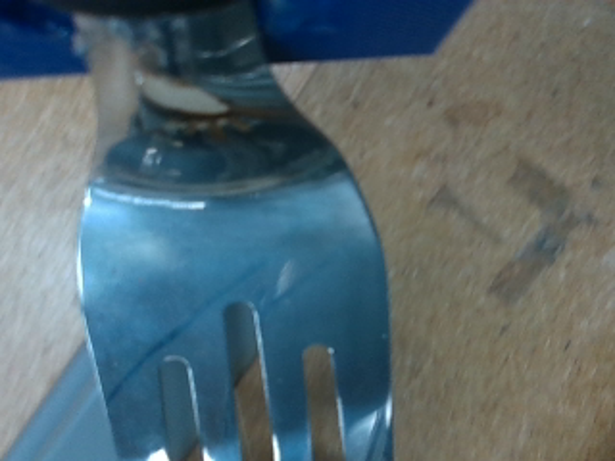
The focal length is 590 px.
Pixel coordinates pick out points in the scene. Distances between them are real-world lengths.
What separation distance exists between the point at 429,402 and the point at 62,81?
0.147 meters

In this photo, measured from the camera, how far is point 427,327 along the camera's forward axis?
0.191m

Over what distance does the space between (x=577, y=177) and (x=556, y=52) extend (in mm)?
42

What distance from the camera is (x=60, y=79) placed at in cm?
16.3

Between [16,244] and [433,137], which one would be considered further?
[433,137]

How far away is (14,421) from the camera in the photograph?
0.167 m

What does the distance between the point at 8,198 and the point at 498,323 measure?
15.4cm

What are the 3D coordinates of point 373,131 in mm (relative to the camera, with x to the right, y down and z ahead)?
(18, -30, 182)

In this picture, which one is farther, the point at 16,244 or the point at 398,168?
the point at 398,168

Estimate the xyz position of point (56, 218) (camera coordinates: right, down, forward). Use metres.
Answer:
(-0.072, -0.003, 0.165)

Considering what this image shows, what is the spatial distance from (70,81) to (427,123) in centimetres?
10.6

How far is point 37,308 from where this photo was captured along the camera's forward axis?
166 mm

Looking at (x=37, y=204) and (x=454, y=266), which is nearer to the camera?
(x=37, y=204)

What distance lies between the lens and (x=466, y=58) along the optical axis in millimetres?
187

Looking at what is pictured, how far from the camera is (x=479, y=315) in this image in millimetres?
194

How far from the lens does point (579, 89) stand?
19.6 cm

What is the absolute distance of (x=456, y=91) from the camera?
7.36 inches

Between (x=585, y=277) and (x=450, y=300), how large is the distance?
0.162 ft

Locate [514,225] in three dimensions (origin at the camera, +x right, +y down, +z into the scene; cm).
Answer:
(6.5, -0.1, 19.4)

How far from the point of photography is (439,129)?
18.7 cm

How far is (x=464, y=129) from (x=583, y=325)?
80 millimetres
